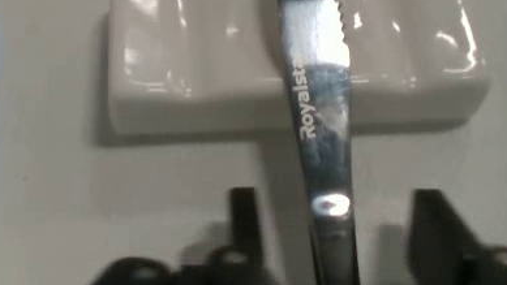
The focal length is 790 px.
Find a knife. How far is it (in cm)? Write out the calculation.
Position in the image: (317, 60)
Edge pixels: (287, 88), (350, 82)
Size in the image = sqrt((350 - 287)^2 + (88 - 82)^2) = 63 px
Actual size ≈ 1.7 cm
Distance = focal length * actual size / size in the image = 790 * 1.7 / 63 = 21.3 cm
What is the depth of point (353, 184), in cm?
22.3
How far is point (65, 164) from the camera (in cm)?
22.3
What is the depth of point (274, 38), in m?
0.222
